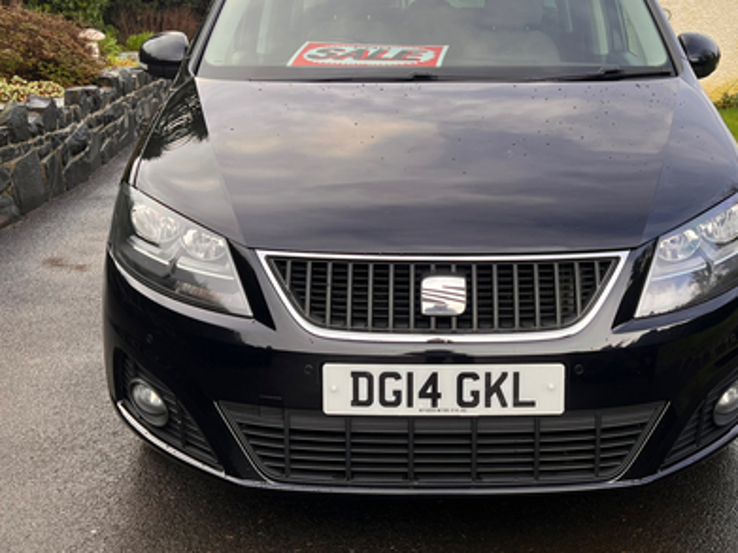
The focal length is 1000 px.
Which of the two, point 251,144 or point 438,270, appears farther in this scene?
point 251,144

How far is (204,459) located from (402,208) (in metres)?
0.83

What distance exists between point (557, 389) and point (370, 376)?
447 millimetres

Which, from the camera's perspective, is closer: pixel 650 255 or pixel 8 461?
pixel 650 255

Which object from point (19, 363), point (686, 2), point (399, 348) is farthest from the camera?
point (686, 2)

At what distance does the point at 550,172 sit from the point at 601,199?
184mm

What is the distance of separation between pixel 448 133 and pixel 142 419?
3.87 feet

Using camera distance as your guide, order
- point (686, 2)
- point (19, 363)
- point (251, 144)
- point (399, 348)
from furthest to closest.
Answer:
1. point (686, 2)
2. point (19, 363)
3. point (251, 144)
4. point (399, 348)

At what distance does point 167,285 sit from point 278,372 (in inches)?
16.5

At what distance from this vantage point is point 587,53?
357 centimetres

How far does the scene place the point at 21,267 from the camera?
5.90m

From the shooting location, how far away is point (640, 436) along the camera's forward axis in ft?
8.15

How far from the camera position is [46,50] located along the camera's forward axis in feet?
36.1

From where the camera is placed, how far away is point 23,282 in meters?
5.58

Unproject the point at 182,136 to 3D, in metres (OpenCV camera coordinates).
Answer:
(-0.57, -0.43, 3.07)

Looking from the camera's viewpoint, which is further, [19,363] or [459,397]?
[19,363]

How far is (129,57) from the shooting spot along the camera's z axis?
1882 cm

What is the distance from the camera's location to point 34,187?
7541 mm

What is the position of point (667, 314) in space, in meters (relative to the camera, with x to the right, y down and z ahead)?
(0.74, 0.09, 2.46)

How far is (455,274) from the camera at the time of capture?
2.43 meters

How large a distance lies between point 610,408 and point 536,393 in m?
0.20

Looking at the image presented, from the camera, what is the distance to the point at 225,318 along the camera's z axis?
2.50m

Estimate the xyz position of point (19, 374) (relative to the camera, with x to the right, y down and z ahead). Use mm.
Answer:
(-1412, 395, 4157)
